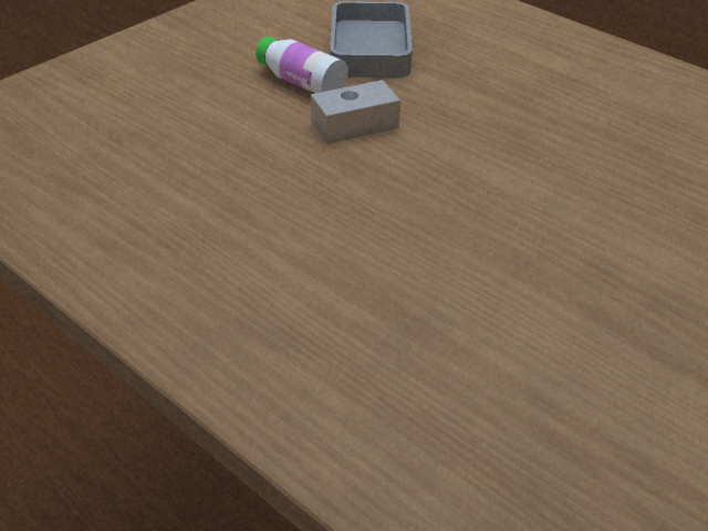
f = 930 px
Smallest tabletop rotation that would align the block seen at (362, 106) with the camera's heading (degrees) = 67
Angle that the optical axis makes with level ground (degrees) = 41
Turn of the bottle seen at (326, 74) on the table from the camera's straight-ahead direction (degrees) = 51
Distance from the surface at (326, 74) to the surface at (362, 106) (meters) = 0.071
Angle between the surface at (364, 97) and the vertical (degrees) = 89
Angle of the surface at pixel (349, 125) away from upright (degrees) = 0
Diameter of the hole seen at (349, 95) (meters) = 0.018
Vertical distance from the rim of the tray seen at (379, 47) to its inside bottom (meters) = 0.022
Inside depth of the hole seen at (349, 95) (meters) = 0.008
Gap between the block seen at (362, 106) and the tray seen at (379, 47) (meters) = 0.061
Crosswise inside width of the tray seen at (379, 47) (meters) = 0.079
